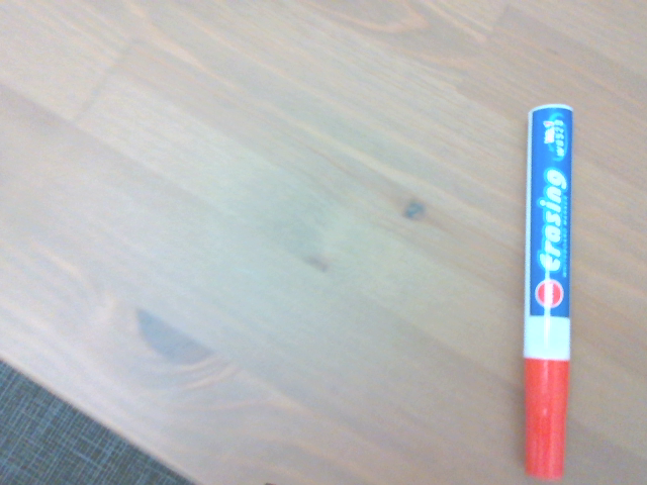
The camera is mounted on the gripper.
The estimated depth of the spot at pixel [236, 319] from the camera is 23.7 centimeters.
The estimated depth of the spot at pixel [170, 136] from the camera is 25.0 centimeters.
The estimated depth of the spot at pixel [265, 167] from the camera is 24.9 centimeters.
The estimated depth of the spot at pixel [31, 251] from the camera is 24.0 centimeters.
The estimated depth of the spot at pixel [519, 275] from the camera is 24.3 centimeters.
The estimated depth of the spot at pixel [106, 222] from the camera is 24.3 centimeters.
